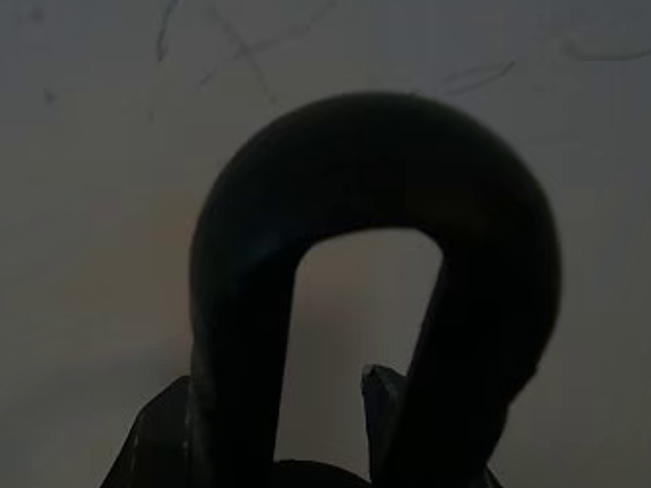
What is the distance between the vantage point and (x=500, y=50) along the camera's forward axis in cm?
19.8

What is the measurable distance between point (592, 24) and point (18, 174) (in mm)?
142

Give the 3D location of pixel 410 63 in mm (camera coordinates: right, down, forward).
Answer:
(19, -43, 197)

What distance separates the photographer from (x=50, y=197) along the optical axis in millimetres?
194

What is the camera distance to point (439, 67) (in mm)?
198

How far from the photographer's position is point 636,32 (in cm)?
20.3

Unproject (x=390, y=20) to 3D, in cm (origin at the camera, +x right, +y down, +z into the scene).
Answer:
(1.4, -5.2, 19.2)

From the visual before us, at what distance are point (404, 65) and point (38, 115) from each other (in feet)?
0.29

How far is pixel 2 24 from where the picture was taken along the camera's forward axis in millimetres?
178

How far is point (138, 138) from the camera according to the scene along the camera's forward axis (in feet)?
0.63

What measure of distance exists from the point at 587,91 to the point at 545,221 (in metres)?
0.15

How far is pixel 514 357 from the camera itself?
6.4 cm

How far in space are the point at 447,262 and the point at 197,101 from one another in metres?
0.14

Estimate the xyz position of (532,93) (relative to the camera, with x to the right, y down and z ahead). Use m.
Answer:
(0.049, -0.036, 0.204)

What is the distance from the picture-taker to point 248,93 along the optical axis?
7.59 inches

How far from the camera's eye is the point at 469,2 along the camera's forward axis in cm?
19.3

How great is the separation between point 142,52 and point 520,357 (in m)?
0.14
